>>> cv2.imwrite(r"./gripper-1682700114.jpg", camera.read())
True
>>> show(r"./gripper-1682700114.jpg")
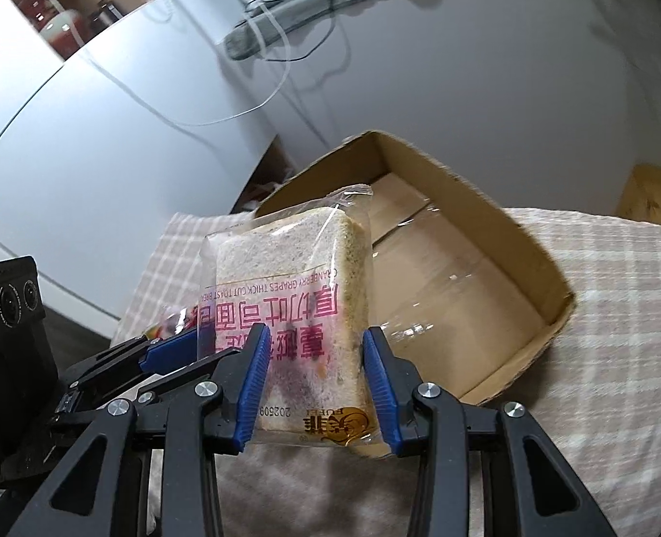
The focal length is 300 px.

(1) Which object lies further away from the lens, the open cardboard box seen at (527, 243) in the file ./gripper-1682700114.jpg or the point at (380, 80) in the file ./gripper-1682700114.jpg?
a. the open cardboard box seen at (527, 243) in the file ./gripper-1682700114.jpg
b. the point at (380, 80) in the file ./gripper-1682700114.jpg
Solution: b
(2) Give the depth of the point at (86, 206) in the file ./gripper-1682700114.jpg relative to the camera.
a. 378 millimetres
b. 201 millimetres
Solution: a
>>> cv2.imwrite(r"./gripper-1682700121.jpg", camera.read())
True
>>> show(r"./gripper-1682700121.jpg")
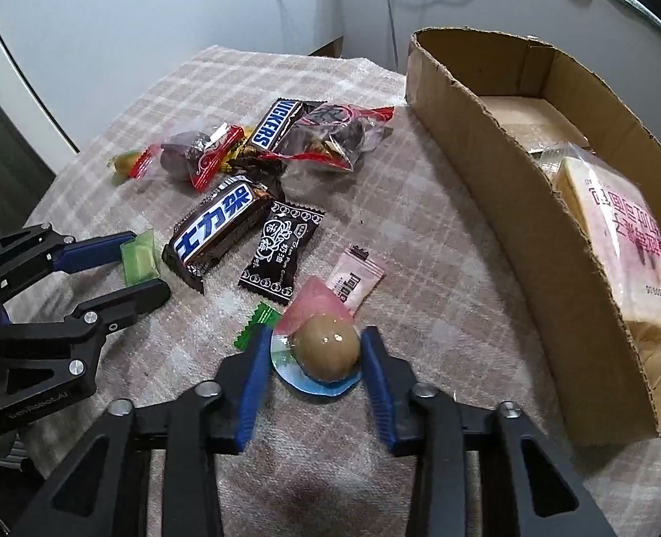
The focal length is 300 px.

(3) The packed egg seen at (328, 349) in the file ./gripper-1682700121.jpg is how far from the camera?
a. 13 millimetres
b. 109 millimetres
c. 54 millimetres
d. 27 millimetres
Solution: b
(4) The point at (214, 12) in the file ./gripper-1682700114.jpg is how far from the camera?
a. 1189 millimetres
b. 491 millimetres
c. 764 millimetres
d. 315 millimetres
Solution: b
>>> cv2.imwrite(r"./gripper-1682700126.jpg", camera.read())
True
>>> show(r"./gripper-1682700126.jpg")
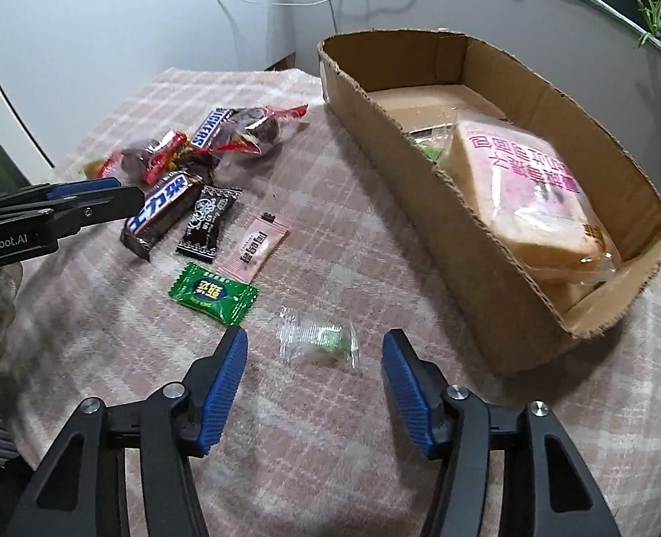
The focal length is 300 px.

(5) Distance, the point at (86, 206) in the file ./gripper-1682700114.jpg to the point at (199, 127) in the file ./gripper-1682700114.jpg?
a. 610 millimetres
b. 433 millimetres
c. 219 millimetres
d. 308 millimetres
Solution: d
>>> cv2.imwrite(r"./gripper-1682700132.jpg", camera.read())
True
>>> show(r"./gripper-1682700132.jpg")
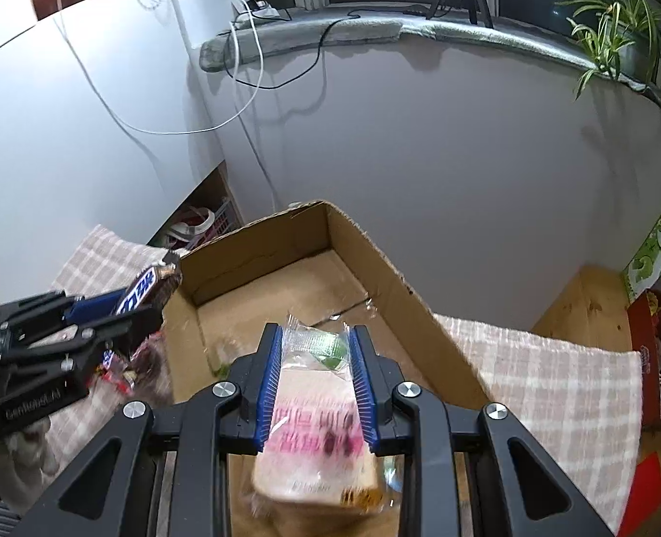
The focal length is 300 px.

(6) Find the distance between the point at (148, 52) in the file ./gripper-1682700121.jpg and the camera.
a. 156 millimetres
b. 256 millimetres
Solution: b
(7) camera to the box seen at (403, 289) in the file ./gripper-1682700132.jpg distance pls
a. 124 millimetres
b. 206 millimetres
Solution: b
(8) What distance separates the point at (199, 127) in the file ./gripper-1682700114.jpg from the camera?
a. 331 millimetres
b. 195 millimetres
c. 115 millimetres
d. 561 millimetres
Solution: d
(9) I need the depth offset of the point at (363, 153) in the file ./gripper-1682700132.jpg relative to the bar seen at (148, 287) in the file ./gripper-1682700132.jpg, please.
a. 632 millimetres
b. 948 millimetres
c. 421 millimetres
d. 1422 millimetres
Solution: c
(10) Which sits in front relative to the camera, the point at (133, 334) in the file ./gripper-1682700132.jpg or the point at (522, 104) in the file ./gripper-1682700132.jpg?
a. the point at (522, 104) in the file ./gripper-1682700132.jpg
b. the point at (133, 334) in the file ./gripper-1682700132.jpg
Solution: b
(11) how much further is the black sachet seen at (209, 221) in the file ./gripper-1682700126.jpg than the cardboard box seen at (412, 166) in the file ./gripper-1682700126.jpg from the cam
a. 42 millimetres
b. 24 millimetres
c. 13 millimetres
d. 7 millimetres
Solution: a
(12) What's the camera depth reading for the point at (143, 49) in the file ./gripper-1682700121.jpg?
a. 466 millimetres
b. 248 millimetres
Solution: b
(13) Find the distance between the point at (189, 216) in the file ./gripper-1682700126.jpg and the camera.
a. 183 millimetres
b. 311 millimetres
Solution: a
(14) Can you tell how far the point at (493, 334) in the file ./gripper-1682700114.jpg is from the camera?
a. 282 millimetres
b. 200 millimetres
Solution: b
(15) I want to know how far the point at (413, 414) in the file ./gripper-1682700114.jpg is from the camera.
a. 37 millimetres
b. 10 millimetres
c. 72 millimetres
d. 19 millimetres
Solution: c
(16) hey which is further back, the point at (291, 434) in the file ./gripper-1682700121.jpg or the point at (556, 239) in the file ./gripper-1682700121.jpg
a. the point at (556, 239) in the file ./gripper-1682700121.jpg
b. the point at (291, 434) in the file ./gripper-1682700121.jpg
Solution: b
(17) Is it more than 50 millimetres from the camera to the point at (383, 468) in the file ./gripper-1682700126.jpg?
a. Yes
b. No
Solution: a
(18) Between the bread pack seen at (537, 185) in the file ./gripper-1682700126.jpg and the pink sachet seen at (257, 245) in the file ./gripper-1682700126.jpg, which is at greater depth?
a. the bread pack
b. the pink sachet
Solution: b
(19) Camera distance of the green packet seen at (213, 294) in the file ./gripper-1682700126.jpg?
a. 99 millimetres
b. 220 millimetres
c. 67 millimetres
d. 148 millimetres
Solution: d
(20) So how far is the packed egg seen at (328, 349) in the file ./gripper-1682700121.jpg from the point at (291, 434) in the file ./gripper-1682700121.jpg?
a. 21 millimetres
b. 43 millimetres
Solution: b
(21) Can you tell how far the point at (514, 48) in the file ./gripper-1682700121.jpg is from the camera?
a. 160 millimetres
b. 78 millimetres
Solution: a
